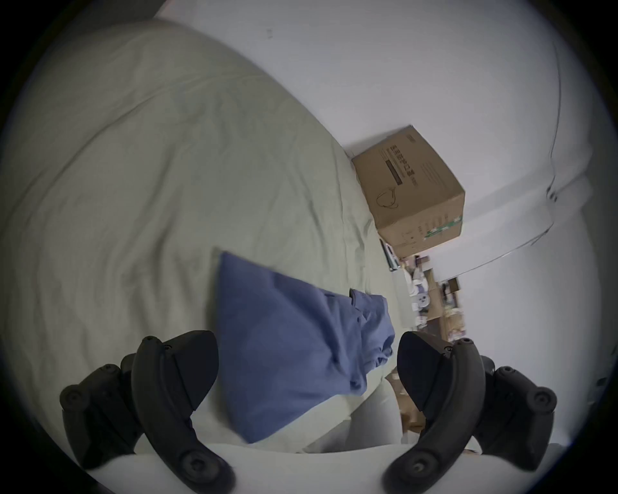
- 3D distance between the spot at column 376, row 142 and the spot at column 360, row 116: 0.23 m
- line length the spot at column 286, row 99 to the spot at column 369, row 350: 0.87 m
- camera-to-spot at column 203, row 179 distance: 0.18 m
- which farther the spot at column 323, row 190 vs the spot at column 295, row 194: The spot at column 323, row 190
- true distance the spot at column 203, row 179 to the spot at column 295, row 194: 0.19 m
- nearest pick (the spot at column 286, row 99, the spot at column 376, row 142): The spot at column 286, row 99
